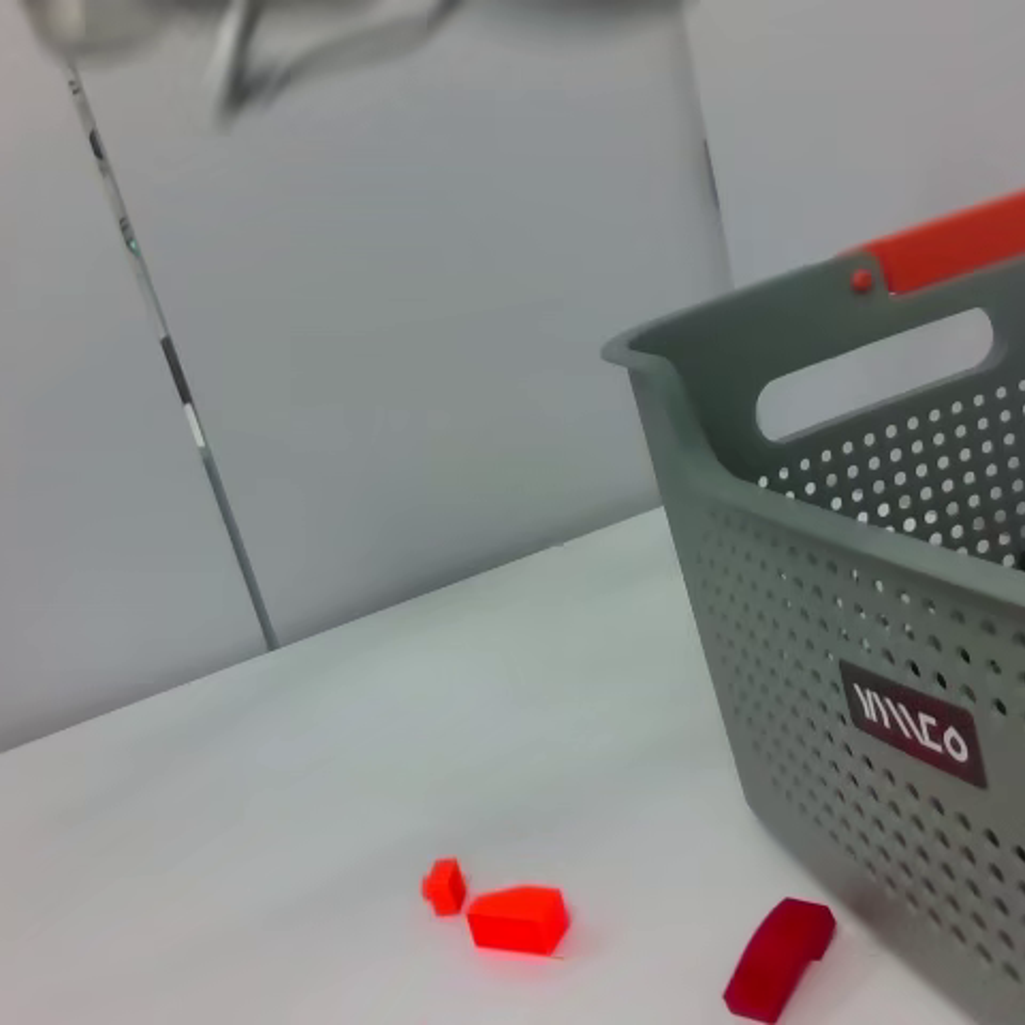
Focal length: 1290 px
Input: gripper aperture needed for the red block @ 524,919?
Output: 2.3 cm, roughly.
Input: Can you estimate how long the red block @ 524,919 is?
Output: It comes to about 3.7 cm.
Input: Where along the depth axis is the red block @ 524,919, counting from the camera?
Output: It's roughly 48.0 cm from the lens.
